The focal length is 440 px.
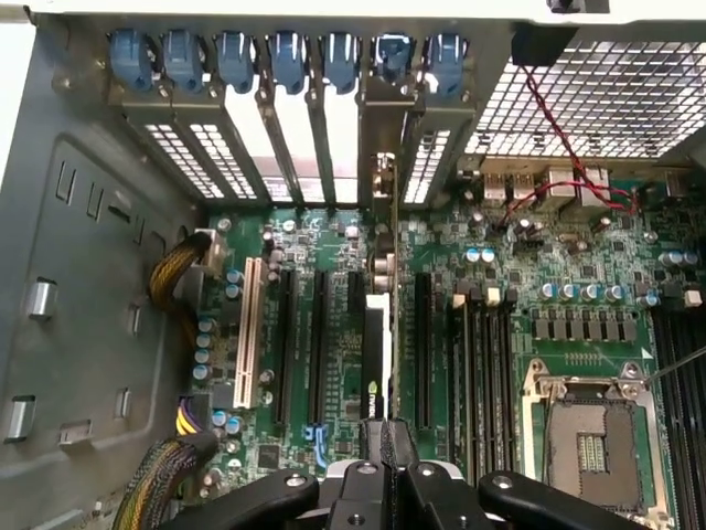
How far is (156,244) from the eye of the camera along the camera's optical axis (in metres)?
0.227

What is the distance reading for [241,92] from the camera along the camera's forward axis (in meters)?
0.174

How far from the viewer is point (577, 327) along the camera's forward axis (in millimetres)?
255

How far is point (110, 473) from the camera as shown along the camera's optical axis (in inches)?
7.44

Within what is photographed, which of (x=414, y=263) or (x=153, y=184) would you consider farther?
(x=414, y=263)

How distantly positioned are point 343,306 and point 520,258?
0.375ft

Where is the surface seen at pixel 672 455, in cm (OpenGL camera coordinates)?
(18.1, -10.5, -24.2)

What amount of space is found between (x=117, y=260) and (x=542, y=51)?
0.623 ft

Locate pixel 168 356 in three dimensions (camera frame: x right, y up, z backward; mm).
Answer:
(-103, -48, -243)

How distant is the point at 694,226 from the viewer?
0.903ft

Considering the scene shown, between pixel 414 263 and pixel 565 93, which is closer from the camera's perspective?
pixel 565 93

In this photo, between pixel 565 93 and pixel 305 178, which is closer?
pixel 565 93

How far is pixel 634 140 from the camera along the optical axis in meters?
0.230

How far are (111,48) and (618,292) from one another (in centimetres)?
28.5

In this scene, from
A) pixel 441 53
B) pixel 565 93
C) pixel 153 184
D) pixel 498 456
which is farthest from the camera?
pixel 498 456

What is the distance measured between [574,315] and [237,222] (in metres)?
0.217

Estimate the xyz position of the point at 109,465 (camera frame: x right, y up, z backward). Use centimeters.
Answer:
(-10.6, -8.5, -18.8)

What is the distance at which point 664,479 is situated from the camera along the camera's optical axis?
0.240m

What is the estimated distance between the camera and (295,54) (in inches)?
6.39

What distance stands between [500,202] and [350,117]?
0.123 m

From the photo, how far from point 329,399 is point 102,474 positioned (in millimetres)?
117

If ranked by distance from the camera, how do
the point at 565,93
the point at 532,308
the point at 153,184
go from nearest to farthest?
the point at 565,93 < the point at 153,184 < the point at 532,308

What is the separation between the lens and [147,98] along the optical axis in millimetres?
175
